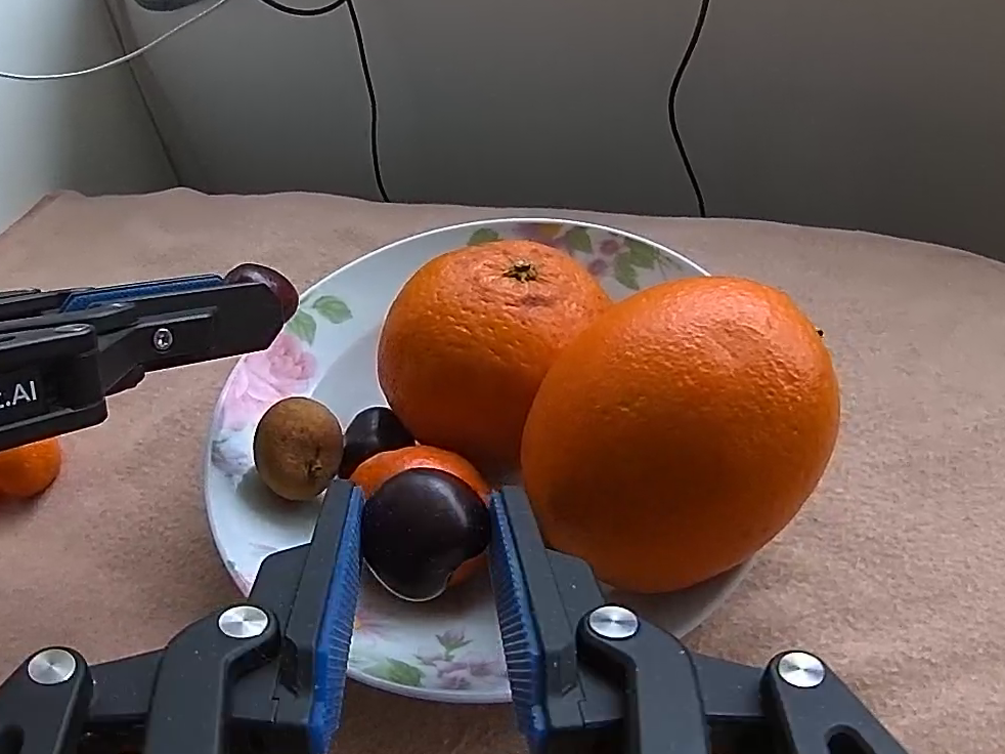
Suppose the floral white plate at (231, 414) gets flicked horizontally so it crosses the whole picture before leaving. Does it go right or left?
Answer: right
Tapping the brown kiwi-like fruit at (295, 450) on its left edge sends it which way, away from the centre or toward the centre of the image?
Answer: toward the centre
